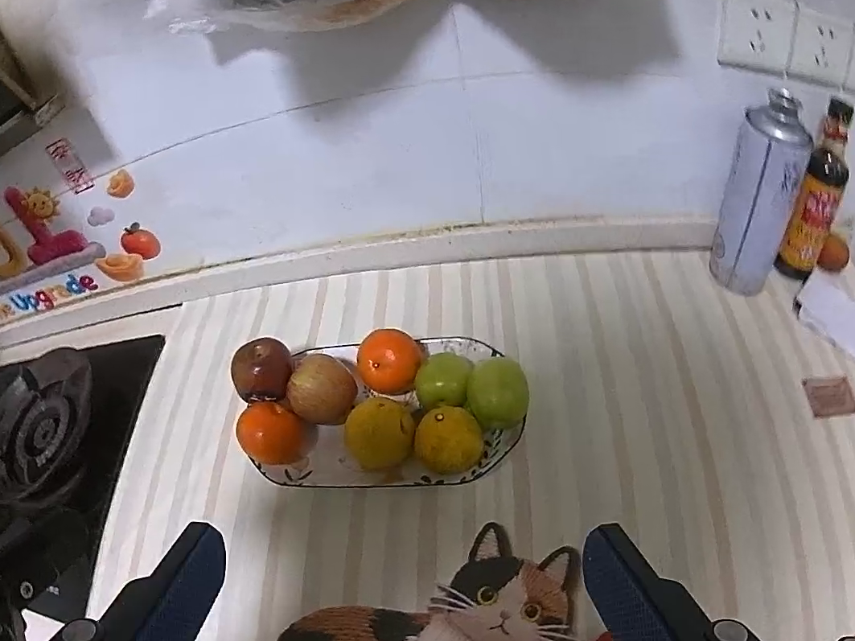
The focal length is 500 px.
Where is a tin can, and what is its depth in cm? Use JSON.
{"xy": [774, 145], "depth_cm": 33.0}
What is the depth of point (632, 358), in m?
0.48
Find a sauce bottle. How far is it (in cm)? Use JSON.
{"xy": [809, 222], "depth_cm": 40.9}
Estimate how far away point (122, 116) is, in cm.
42.5
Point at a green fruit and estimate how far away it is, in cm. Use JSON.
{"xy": [496, 385], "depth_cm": 41.1}
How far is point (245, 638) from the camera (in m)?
0.40
